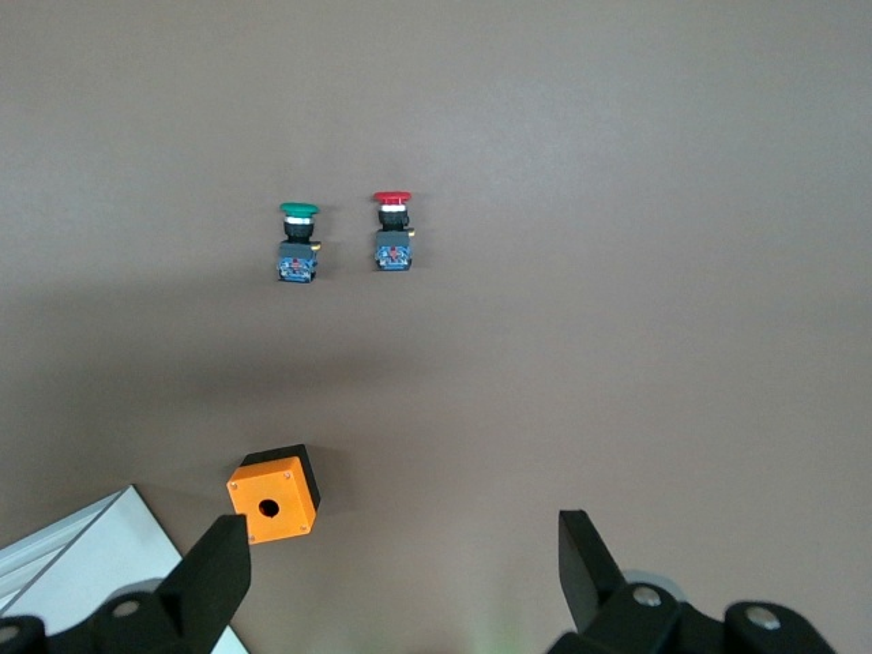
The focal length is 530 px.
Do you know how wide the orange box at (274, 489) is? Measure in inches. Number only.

3.5

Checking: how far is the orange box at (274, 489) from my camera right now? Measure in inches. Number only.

21.8

